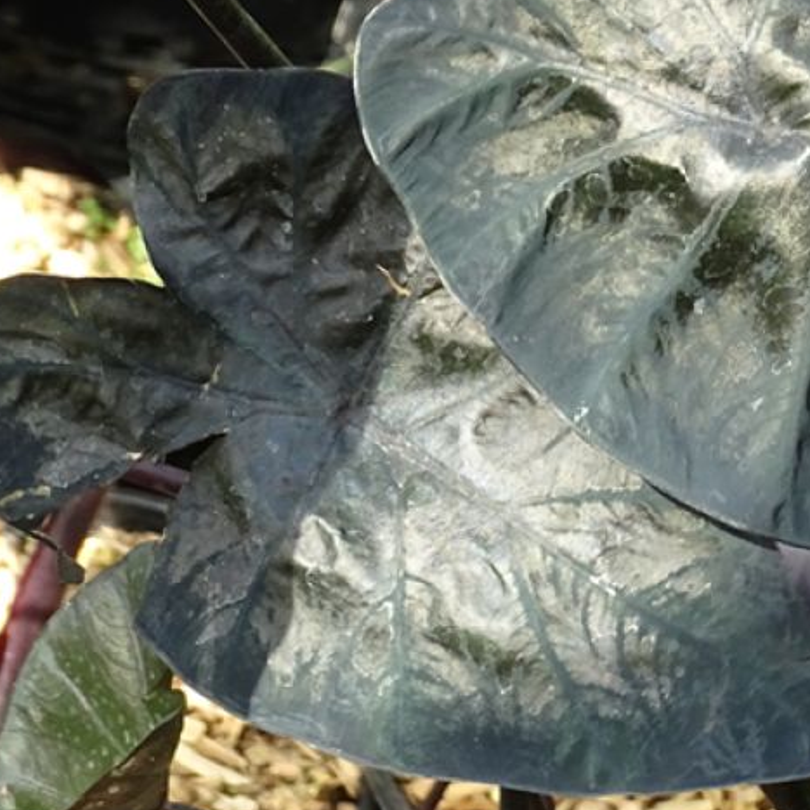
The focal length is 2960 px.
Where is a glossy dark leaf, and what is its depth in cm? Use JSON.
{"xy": [382, 484], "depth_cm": 92.1}
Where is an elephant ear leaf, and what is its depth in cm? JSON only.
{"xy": [805, 188], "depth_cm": 84.2}
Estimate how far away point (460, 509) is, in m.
0.910
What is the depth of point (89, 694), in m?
0.962
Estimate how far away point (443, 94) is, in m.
0.852
